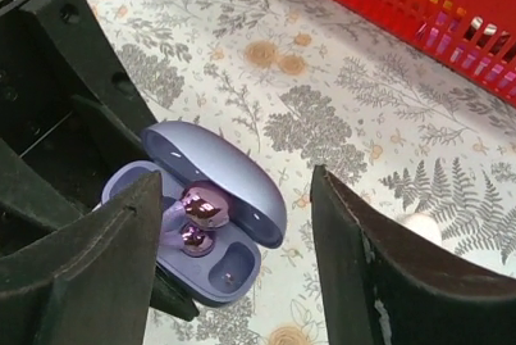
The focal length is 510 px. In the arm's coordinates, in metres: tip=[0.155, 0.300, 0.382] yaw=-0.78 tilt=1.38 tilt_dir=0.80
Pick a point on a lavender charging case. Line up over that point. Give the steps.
Lavender charging case: at (187, 153)
Going straight down, the gripper lands at: (240, 203)
Error right in the image ≈ -0.018 m
Error up in the image ≈ 0.016 m
Image right, in the arm's axes = (cos(yaw), sin(yaw)) = (cos(-0.78), sin(-0.78)) = (0.711, -0.703)
Image up, in the arm's axes = (-sin(yaw), cos(yaw)) = (0.703, 0.711)
Move = error right × image right + error up × image up = -0.018 × (0.711, -0.703) + 0.016 × (0.703, 0.711) = (-0.002, 0.024) m
New position = tip + move = (0.155, 0.300) + (-0.002, 0.024) = (0.153, 0.324) m
Distance to move = √((-0.002)² + 0.024²) = 0.024 m
Lined up already (within 0.02 m)? 0.024 ≥ 0.02, so no
